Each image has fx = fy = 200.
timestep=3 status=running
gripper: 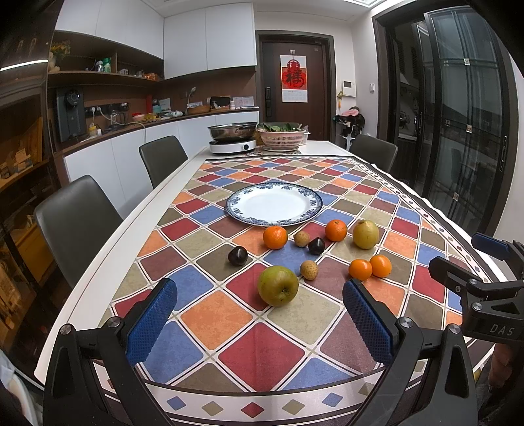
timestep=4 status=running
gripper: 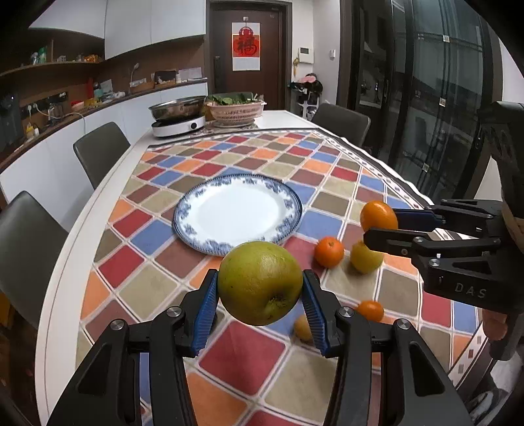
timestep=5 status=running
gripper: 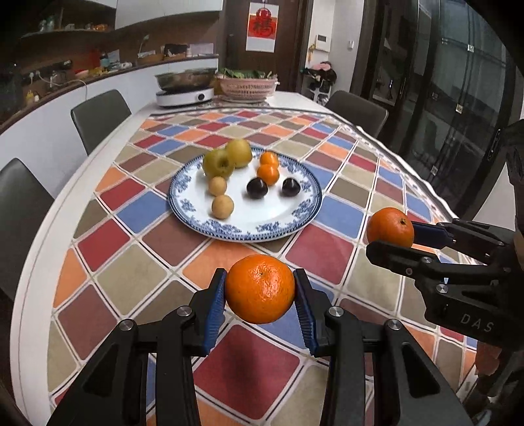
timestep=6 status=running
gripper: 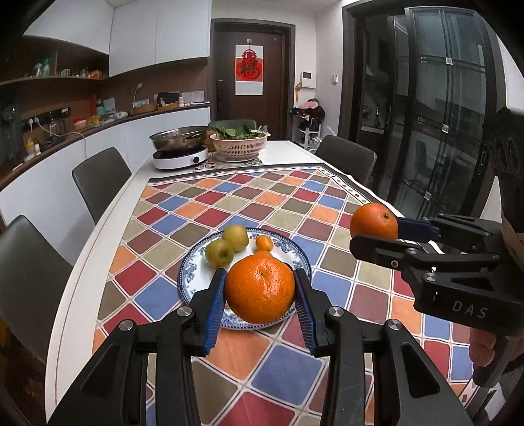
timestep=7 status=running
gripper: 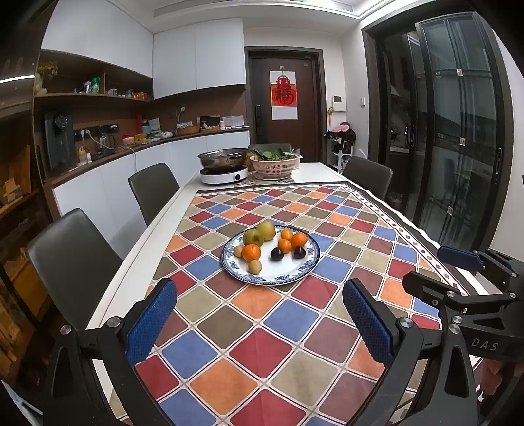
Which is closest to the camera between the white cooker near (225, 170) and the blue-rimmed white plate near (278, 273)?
the blue-rimmed white plate
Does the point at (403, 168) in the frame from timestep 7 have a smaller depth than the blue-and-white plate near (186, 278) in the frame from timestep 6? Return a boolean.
false
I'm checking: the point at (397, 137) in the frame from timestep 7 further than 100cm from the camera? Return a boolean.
true
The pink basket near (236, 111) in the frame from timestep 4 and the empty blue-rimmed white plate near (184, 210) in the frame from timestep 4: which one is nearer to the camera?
the empty blue-rimmed white plate
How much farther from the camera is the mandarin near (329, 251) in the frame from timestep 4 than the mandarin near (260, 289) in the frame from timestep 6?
14.6cm
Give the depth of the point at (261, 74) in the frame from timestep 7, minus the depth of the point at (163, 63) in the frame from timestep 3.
52.8cm
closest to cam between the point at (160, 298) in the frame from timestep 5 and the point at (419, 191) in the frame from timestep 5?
the point at (160, 298) in the frame from timestep 5
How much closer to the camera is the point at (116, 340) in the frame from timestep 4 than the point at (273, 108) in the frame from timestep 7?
219.8cm
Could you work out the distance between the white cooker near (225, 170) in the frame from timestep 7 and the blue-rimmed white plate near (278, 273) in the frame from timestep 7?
around 69.7cm
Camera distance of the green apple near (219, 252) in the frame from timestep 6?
around 31.6cm
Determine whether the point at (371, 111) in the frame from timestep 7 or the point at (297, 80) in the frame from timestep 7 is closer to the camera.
the point at (371, 111) in the frame from timestep 7
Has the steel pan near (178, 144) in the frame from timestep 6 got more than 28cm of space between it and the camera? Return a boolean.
true
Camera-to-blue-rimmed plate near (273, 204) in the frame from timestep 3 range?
around 46.5cm
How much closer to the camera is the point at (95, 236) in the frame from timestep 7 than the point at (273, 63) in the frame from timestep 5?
115.9cm
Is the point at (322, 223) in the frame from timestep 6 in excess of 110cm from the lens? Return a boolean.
false
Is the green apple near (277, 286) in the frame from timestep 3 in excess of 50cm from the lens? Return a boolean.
false
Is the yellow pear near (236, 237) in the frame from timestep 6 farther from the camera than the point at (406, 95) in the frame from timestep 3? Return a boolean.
false
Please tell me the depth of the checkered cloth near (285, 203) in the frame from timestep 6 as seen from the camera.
around 53.0cm
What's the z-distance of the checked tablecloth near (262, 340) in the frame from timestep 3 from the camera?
around 19.4cm
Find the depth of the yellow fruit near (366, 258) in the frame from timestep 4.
around 22.3cm
